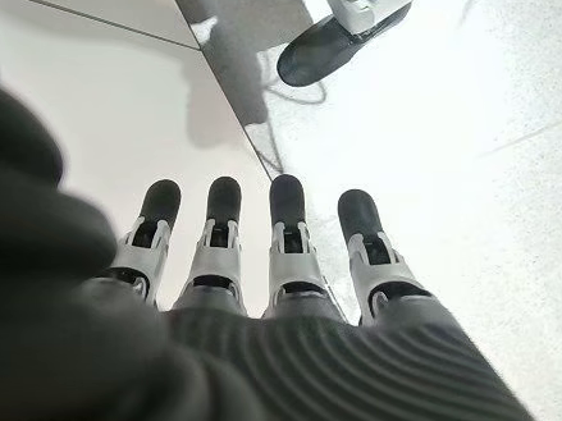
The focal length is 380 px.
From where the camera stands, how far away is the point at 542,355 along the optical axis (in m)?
0.622

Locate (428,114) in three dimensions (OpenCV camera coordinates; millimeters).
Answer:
(200, -134, 559)

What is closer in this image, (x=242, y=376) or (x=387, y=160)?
(x=242, y=376)

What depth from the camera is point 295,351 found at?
0.067m

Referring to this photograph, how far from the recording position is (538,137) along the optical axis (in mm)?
557

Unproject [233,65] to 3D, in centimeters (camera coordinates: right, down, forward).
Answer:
(-7.0, -21.5, 55.3)

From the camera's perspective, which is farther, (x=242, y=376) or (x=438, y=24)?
(x=438, y=24)

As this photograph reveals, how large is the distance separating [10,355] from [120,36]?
28.6cm

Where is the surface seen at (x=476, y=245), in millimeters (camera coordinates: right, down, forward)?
(277, 48, 599)

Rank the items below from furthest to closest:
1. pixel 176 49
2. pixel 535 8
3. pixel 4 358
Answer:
pixel 535 8
pixel 176 49
pixel 4 358

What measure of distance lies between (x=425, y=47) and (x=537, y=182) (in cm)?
23.7

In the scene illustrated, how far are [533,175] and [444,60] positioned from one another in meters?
0.197

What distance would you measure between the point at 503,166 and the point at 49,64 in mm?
572

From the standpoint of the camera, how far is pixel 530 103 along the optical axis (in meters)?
0.547

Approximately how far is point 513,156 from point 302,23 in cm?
34.0

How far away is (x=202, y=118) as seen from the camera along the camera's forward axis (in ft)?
1.195

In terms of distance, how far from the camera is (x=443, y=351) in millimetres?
72

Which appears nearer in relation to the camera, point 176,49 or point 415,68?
point 176,49

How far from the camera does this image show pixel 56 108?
6.91 inches

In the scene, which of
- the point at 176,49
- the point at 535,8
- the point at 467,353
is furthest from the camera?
the point at 535,8

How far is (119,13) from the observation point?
0.285 meters

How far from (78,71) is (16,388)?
0.210 metres

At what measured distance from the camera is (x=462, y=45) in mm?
534
